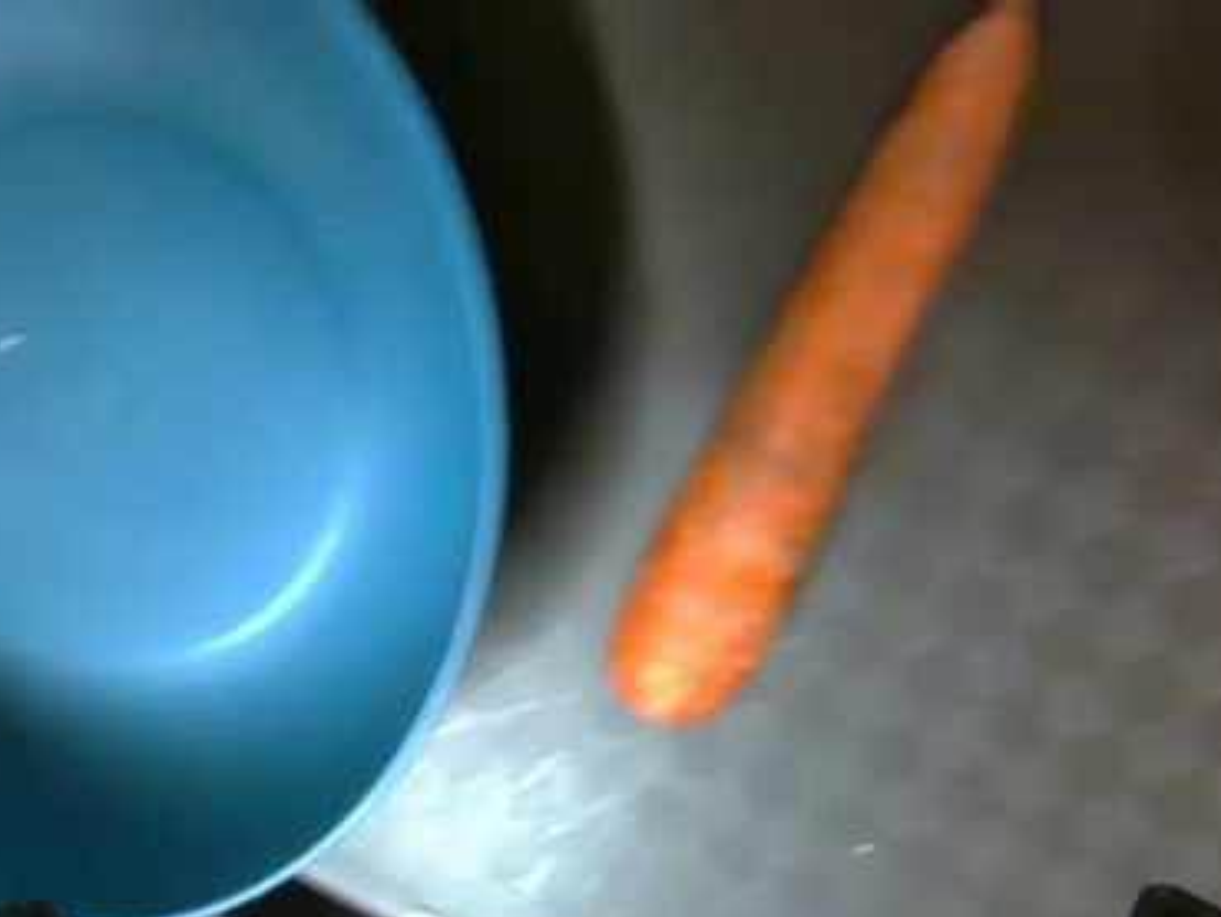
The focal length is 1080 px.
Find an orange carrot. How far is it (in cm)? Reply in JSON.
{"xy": [769, 478], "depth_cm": 18.7}
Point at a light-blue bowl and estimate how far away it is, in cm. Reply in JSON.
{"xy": [11, 369], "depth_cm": 23.5}
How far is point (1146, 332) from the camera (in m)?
0.192
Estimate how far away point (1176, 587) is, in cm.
20.1
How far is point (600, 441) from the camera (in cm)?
21.6
